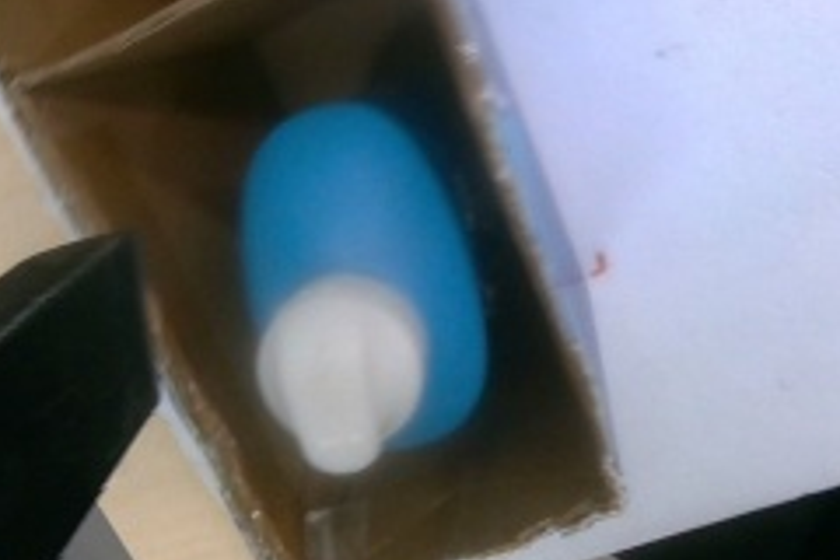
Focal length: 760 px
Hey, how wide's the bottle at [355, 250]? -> 2.0 inches
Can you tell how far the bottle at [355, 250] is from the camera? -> 6.4 inches
